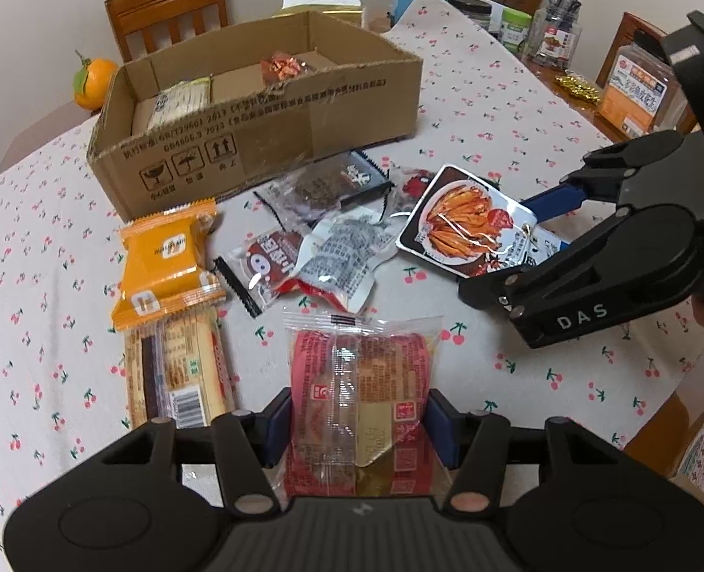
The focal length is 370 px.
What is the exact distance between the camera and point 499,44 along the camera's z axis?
402 mm

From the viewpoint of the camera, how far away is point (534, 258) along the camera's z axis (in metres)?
0.207

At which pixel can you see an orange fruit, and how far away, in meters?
[93,77], 0.353 meters

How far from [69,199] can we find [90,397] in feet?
0.738

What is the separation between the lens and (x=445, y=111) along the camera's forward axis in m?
0.332

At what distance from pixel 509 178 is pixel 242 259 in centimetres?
21.8

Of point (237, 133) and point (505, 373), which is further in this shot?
point (237, 133)

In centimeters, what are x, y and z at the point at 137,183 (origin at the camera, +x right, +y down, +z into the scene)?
(-14.3, -7.1, 20.9)

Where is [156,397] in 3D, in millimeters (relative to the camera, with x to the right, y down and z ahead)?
(-98, 54, 158)

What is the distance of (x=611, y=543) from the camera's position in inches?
1.46

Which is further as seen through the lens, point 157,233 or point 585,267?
point 157,233

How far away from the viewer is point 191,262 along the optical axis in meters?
0.190

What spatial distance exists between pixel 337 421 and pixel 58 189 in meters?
0.386

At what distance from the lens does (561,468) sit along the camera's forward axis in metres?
0.063

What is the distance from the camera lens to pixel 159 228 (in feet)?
0.689

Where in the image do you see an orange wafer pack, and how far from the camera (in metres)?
(167,269), 0.188 metres

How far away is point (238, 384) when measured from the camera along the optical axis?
7.19 inches

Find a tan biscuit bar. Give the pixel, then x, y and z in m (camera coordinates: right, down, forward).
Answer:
(179,367), at (-0.088, 0.040, 0.168)

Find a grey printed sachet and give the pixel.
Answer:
(342, 264)

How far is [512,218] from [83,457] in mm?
303

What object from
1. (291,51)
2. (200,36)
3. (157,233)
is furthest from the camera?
(291,51)

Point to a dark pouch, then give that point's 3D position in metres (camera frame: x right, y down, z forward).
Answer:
(327, 190), at (-0.017, -0.064, 0.240)

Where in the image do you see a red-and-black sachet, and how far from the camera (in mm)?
(263, 267), 215 mm
